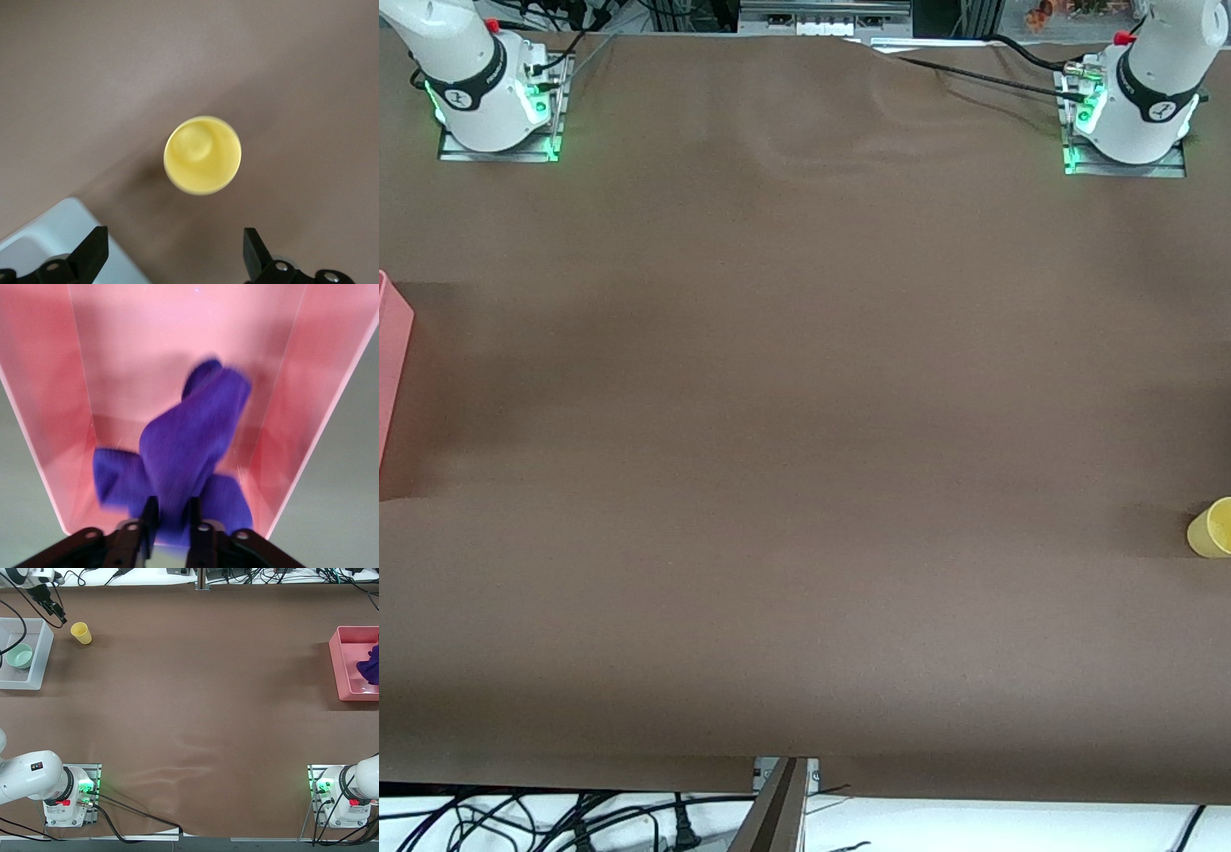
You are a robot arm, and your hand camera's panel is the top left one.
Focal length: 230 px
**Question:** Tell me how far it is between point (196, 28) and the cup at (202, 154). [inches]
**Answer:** 6.2 in

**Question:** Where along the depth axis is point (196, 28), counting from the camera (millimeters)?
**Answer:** 278 mm

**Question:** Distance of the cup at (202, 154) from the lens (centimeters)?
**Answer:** 30.8 cm

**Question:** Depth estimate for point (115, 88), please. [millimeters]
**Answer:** 280 mm

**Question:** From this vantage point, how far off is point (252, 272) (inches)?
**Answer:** 5.0 in

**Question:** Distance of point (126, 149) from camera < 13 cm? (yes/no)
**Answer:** no

